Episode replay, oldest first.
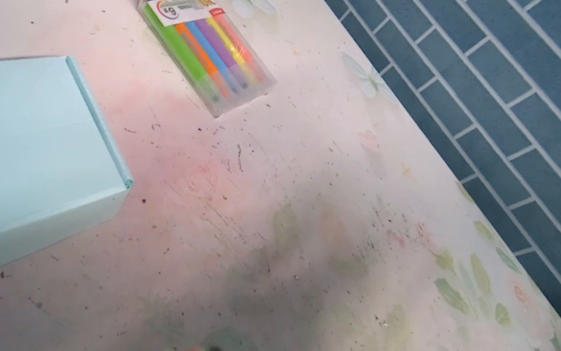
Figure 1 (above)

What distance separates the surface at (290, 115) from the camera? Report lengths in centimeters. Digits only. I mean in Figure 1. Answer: 43.3
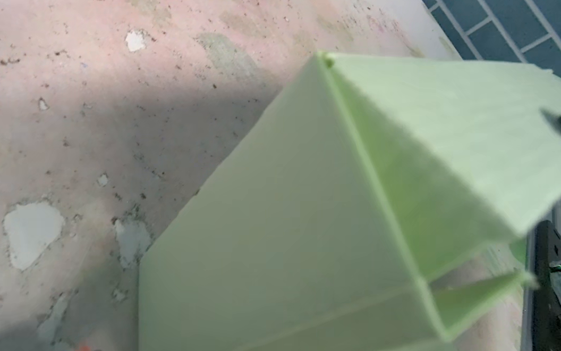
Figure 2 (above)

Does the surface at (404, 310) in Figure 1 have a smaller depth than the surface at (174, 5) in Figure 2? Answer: Nope.
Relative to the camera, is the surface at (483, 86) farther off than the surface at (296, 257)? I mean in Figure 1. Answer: Yep.
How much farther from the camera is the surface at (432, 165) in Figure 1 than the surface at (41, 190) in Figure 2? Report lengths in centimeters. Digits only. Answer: 49.0
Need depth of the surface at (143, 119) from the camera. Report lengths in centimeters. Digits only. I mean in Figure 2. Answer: 15.4
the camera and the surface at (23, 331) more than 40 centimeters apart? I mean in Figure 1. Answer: Nope.
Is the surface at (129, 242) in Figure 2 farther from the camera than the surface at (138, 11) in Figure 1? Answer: Nope.
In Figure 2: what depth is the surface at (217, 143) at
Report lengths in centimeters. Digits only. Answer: 18.1
